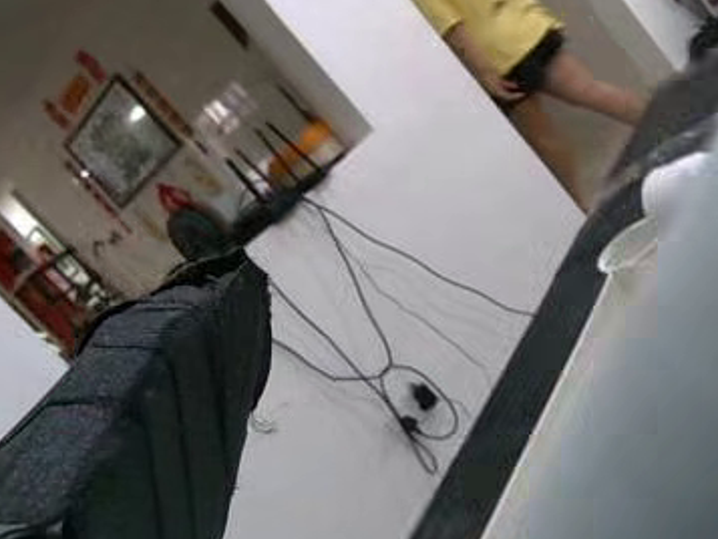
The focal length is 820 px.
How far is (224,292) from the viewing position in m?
0.098

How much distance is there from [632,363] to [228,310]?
46 mm

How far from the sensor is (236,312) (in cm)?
10.1

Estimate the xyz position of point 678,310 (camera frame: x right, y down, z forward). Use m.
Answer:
(0.030, 0.004, 0.073)

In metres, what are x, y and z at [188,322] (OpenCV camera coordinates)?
(-0.018, 0.005, 0.089)

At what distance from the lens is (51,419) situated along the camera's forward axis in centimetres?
7.6

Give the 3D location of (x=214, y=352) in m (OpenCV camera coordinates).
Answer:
(-0.015, 0.009, 0.092)

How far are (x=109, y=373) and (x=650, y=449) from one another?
0.051 metres

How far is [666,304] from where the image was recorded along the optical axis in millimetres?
75

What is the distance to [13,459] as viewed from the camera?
0.072 meters

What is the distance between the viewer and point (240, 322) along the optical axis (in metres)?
0.102

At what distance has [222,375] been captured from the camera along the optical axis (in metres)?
0.094

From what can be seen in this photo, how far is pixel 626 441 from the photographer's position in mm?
75

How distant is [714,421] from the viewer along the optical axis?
0.069 meters
